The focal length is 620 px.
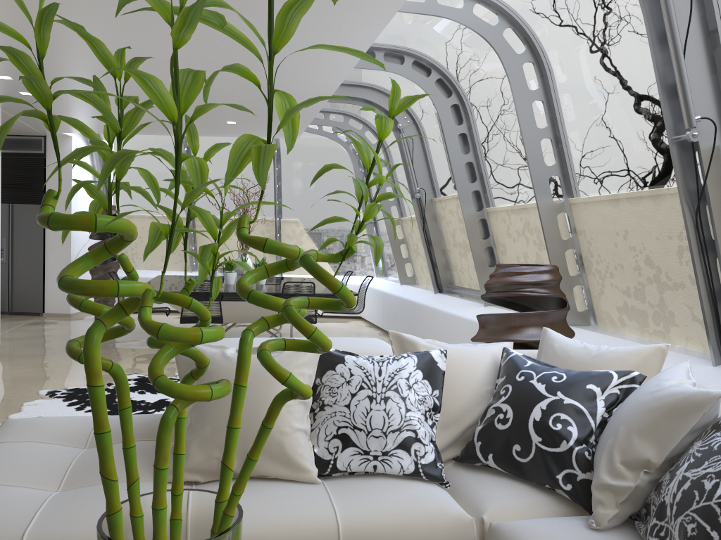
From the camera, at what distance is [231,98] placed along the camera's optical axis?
22.7 feet

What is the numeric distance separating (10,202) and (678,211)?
984 centimetres

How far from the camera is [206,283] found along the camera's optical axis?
26.2 ft

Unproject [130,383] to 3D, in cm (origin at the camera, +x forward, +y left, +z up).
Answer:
(563, 207, -103)

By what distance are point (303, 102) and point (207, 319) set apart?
1.25 feet

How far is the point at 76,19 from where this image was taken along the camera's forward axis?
14.8 feet

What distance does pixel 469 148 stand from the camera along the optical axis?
21.0 ft

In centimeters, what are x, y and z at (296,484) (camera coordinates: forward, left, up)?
(221, 23, -76)

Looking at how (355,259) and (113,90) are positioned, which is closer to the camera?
(113,90)

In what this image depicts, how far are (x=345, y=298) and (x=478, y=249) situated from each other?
5.74m

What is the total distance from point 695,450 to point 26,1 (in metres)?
4.64

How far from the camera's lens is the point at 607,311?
4755mm

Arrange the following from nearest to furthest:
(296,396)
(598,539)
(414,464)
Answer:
1. (296,396)
2. (598,539)
3. (414,464)

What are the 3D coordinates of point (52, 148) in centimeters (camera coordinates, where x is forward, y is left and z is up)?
(997, 492, 194)

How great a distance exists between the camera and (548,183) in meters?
4.85

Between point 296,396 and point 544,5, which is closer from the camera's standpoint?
point 296,396

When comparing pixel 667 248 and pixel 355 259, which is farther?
pixel 355 259

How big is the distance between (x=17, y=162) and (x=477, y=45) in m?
7.97

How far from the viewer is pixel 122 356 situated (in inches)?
274

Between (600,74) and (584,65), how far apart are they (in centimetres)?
18

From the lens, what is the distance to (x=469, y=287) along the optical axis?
7.43 metres

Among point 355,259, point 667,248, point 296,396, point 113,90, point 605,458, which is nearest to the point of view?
point 296,396

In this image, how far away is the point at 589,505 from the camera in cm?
211
